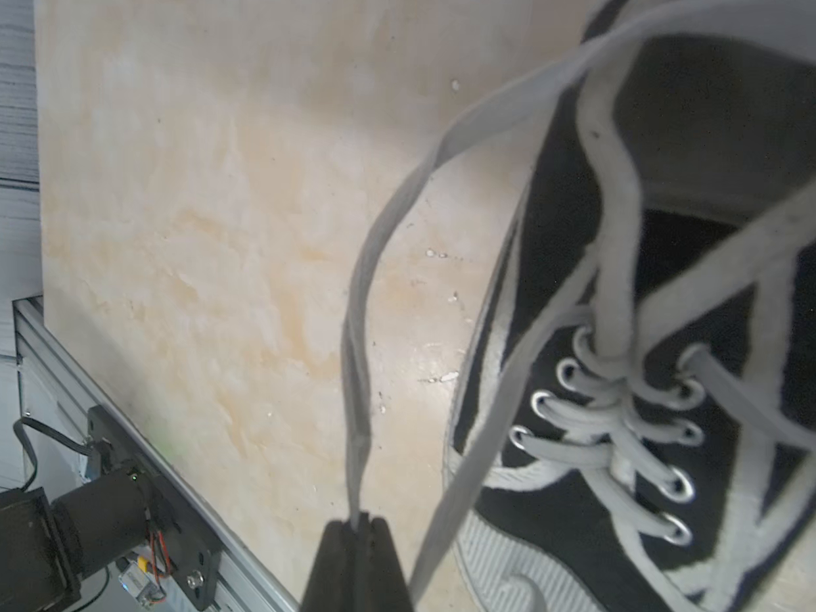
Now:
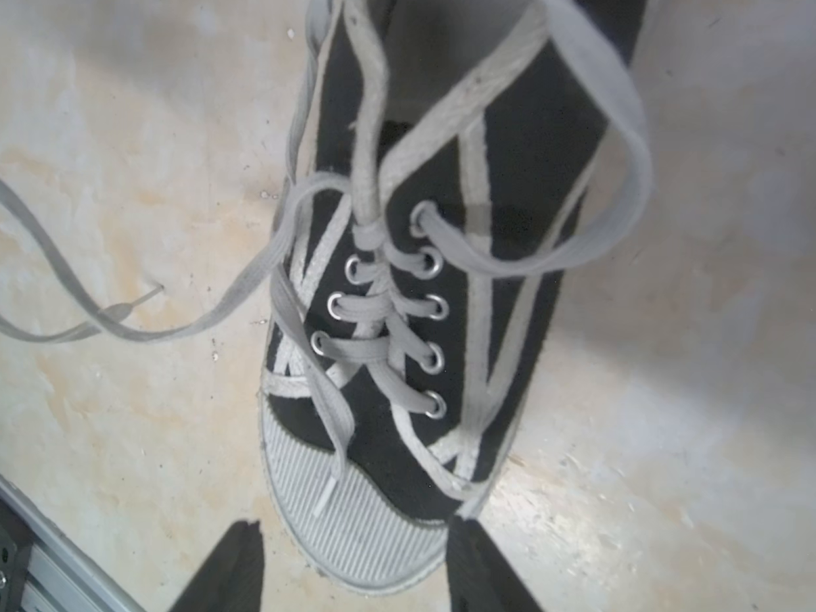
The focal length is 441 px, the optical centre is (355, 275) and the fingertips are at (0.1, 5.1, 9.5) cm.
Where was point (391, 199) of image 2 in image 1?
[655, 347]
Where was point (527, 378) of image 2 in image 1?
[809, 519]
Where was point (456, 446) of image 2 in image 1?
[706, 580]
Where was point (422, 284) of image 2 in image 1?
[673, 413]
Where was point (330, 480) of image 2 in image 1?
[531, 570]
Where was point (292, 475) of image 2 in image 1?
[487, 559]
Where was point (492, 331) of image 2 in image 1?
[772, 475]
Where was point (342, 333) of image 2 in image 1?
[549, 432]
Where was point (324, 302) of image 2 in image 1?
[527, 405]
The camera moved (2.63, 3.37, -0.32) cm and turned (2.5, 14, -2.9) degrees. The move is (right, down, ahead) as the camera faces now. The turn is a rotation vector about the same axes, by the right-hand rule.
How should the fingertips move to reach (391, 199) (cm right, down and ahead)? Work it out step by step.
Match in image 1: (655, 347)
Lens distortion: small
Without the rotation = (655, 347) rotated by (-2.5, -14, 2.9) degrees = (515, 368)
Parallax in y = 368 − 199 = 169 px
Pixels from centre = 368 − 275 = 93 px
Depth = (focal length × move down − pixels from centre × move ahead) / parallax = (441 × 3.37 − 93 × (-0.32)) / 169 = (1486.17 − (-29.76)) / 169 = 1515.93 / 169 = 9.0 cm
Right of the camera ≈ 0.7 cm
Down from the camera ≈ -1.4 cm
Offset = (right, down, depth) − fingertips = (0.7, -1.4, 9.0) − (0.1, 5.1, 9.5) = (0.6, -6.5, -0.5) cm
Between the fingers? no
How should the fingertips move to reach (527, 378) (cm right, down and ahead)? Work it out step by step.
Match in image 1: (809, 519)
Lens distortion: small
Without the rotation = (809, 519) rotated by (-2.5, -14, 2.9) degrees = (626, 514)
Parallax in y = 514 − 378 = 136 px
Pixels from centre = 514 − 275 = 239 px
Depth = (focal length × move down − pixels from centre × move ahead) / parallax = (441 × 3.37 − 239 × (-0.32)) / 136 = (1486.17 − (-76.48)) / 136 = 1562.65 / 136 = 11.5 cm
Right of the camera ≈ 4.5 cm
Down from the camera ≈ 2.5 cm
Offset = (right, down, depth) − fingertips = (4.5, 2.5, 11.5) − (0.1, 5.1, 9.5) = (4.4, -2.6, 2.0) cm
Between the fingers? no
